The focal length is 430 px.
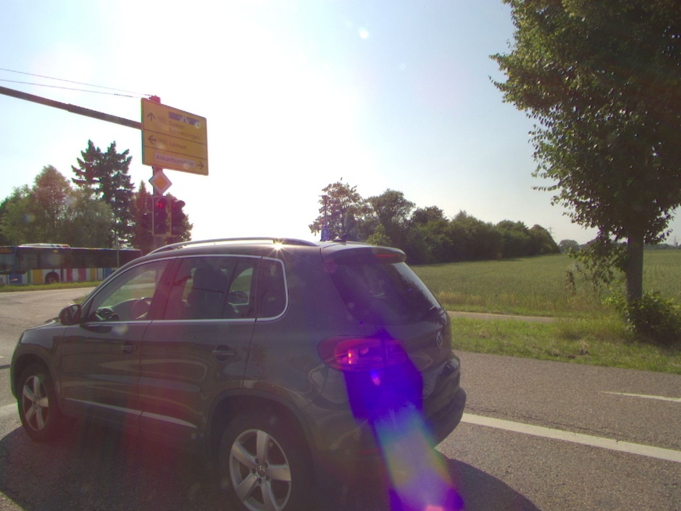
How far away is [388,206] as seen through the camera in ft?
161

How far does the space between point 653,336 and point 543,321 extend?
3.80 metres

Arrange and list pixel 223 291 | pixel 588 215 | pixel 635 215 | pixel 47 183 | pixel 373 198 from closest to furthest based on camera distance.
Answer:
pixel 223 291
pixel 635 215
pixel 588 215
pixel 47 183
pixel 373 198

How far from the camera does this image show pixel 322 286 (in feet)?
8.08

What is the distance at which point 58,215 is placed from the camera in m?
43.3

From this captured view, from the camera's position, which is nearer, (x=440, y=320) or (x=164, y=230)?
(x=440, y=320)

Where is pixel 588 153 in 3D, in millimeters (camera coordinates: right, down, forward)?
(5137, -2039, 9066)

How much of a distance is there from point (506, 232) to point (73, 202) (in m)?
65.7

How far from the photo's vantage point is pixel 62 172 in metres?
44.6

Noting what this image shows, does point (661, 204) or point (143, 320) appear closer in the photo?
point (143, 320)

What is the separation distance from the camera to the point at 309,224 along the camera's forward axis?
71.2 m

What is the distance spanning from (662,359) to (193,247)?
7.15m

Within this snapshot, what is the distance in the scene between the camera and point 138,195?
59.3m

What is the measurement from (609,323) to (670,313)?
0.99m

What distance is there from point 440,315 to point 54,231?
1921 inches

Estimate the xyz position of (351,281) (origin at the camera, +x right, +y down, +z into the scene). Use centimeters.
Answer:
(6, 14, 248)

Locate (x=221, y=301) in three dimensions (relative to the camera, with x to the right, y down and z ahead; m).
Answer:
(-0.76, 0.29, 2.74)

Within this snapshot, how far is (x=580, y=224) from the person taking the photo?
923 cm

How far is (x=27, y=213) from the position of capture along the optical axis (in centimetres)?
4253

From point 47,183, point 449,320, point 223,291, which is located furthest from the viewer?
point 47,183

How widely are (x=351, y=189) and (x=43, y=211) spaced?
44.0 m

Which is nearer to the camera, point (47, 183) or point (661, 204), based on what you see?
point (661, 204)

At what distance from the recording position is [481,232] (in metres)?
60.5
